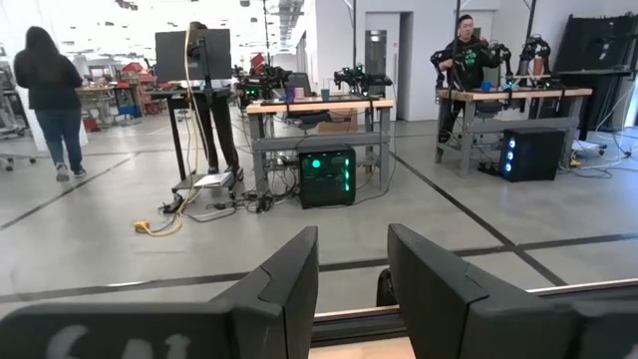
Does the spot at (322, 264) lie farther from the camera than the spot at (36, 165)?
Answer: no
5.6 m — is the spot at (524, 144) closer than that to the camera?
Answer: yes
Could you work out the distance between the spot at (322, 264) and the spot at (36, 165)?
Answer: 4.66 m
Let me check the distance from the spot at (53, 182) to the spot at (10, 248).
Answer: 1.70 m
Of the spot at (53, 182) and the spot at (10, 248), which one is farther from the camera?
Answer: the spot at (53, 182)
